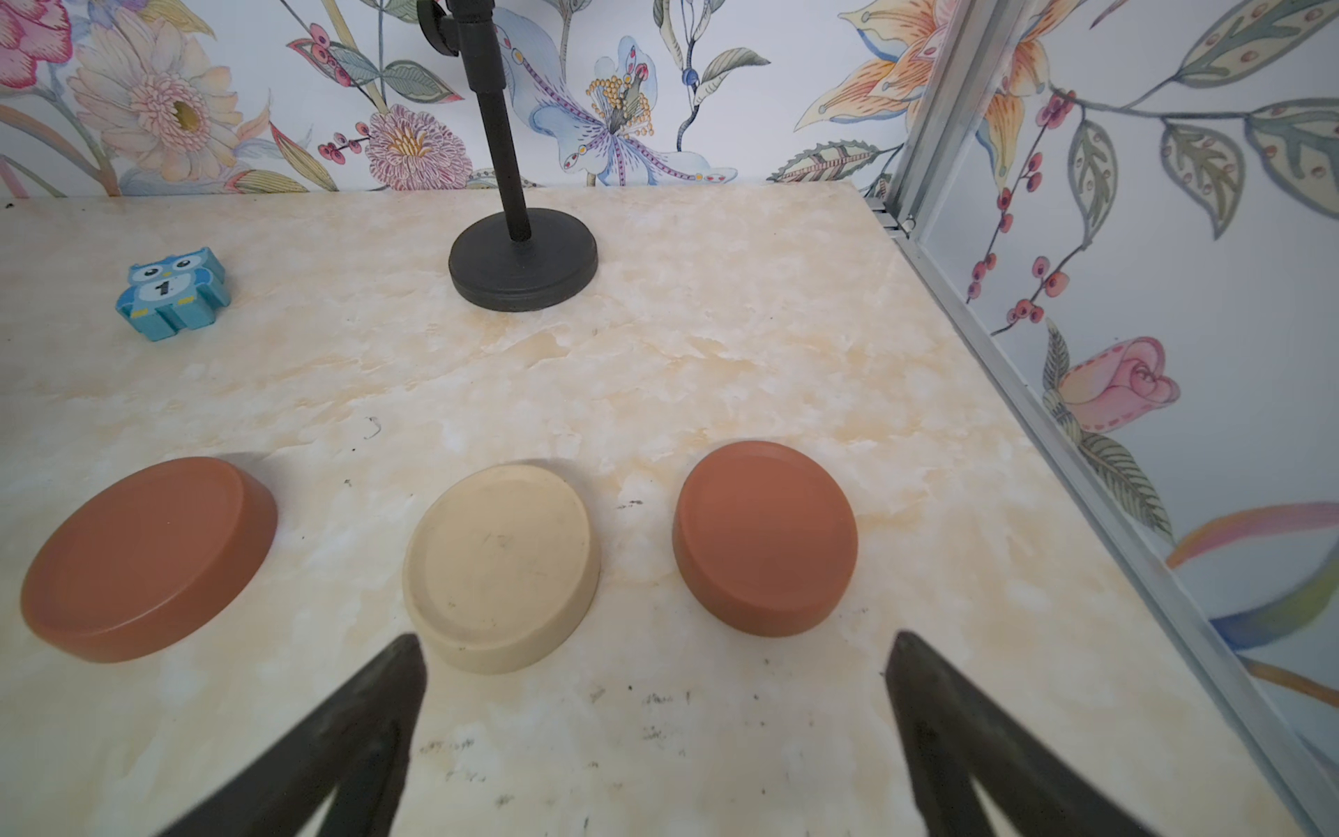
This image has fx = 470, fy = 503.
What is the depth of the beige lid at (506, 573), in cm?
20.8
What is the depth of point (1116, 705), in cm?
18.7
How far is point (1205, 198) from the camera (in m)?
0.253
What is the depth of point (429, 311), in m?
0.331
